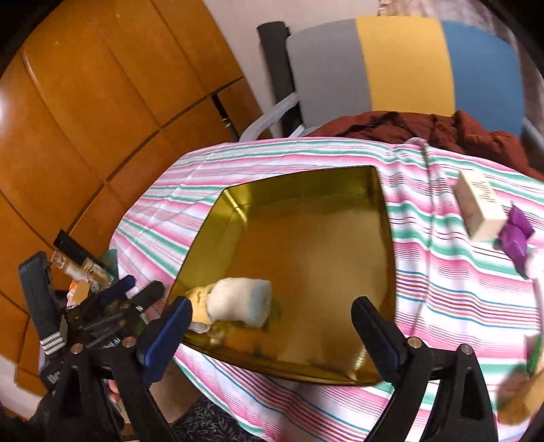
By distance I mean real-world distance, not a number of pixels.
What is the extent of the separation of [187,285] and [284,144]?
0.42 m

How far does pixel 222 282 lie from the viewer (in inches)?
9.65

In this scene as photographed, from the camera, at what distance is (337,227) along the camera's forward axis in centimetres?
28.9

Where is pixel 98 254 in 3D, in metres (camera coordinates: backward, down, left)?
(-0.693, 0.072, 0.764)

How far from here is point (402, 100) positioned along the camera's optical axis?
585mm

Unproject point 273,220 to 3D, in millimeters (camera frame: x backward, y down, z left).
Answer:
(-349, -29, -4)

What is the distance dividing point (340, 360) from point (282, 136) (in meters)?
1.28

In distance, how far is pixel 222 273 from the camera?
323 mm

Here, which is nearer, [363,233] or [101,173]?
[363,233]

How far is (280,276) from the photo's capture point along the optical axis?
0.28 meters

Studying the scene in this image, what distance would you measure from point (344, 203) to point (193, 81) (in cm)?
114.4

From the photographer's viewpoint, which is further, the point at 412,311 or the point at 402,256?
the point at 402,256

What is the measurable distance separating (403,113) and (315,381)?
926 mm

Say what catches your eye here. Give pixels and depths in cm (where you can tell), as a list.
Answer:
- rolled white cloth [241,303]: 21.8 cm
- shiny gold tin [306,190]: 34.1 cm
- cream box [479,211]
- rolled yellow cloth [197,299]: 24.9 cm

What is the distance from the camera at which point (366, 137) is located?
1.764ft

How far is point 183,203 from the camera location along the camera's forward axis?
530mm

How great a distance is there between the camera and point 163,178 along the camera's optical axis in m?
0.76
